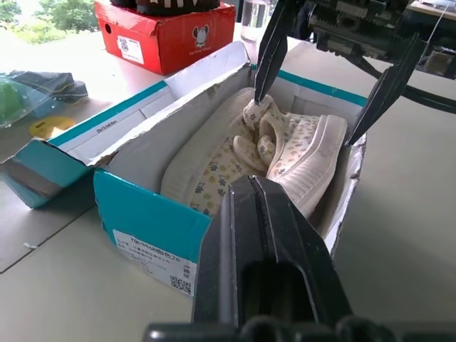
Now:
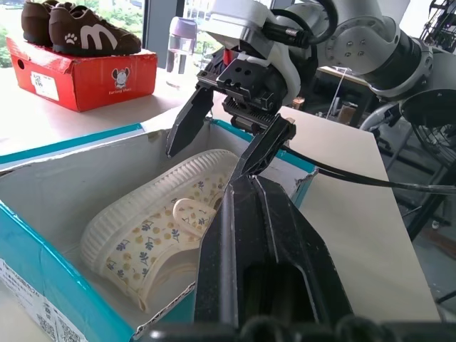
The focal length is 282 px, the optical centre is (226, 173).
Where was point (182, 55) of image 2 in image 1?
[260, 6]
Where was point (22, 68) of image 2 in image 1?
[109, 32]
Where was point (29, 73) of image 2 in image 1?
[116, 37]
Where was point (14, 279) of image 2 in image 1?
[146, 250]
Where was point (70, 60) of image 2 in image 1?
[155, 22]
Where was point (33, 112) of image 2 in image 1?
[122, 77]
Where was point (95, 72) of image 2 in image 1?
[178, 32]
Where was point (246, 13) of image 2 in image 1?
out of view
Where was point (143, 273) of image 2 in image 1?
hidden
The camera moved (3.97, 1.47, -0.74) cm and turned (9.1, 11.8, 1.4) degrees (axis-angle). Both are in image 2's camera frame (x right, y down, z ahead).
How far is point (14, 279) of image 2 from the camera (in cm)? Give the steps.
In image 1: (146, 250)
Lens distortion: small
Corrected for the turn = (146, 250) rotated by (-9.1, -11.8, -1.4) degrees = (73, 313)
Disparity in x = 73 - 14 = 59 px
Pixels from centre = 73 - 226 = -153 px
Depth = (focal length * move right - pixels from centre * move ahead) / disparity = (282 * 3.97 - (-153) * (-0.74)) / 59 = (1119.54 - 113.22) / 59 = 1006.32 / 59 = 17.1 cm
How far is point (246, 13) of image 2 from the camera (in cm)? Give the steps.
In image 1: out of view, so can't triangulate
Depth ~ 17.3 cm
